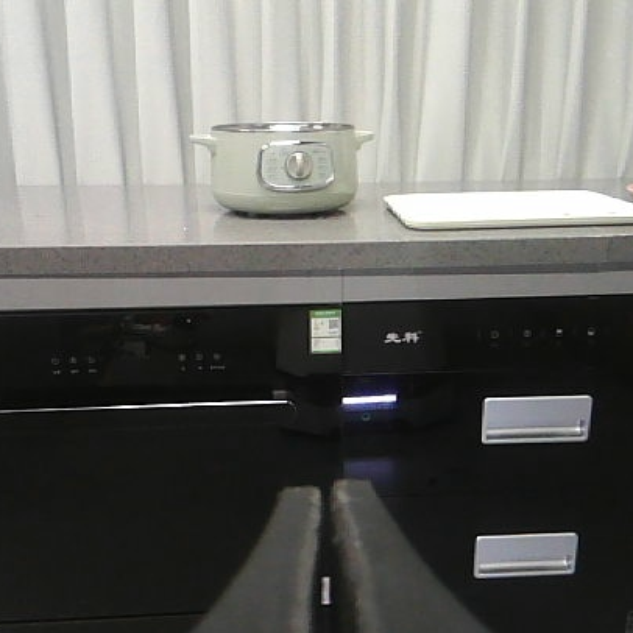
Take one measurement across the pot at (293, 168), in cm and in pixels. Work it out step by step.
Physical size ≈ 23.0 cm
Edge pixels: (212, 168), (356, 168)
Apparent size = 356 - 212 = 144 px
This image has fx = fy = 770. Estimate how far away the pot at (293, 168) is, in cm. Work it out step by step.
Depth = focal length × physical size / apparent size = 770 × 23.0 / 144 = 123.0 cm
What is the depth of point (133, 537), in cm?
117.9
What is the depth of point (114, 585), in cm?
120.5
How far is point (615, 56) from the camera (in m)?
1.629
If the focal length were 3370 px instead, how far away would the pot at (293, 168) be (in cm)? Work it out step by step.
Depth = focal length × physical size / apparent size = 3370 × 23.0 / 144 = 538.3 cm
